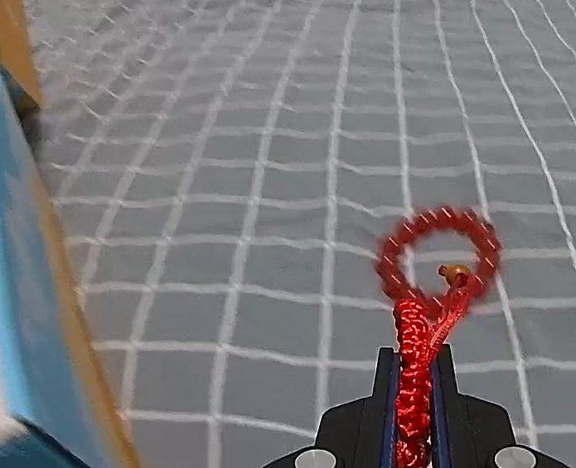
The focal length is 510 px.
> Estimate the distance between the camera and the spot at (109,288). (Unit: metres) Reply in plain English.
About 0.28 meters.
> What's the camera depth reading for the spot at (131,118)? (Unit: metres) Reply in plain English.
0.42 meters, roughly.
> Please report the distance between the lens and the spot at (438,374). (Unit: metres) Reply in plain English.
It's roughly 0.10 meters from the lens.
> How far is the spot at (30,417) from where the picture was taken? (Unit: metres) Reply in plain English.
0.11 meters from the camera.
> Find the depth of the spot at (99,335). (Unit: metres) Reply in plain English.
Roughly 0.26 meters from the viewpoint.
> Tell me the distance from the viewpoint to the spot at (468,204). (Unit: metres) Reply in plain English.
Approximately 0.30 meters.
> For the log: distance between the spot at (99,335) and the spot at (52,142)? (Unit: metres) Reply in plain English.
Just about 0.22 meters.
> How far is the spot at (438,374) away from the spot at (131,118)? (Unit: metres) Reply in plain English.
I'd say 0.38 meters.
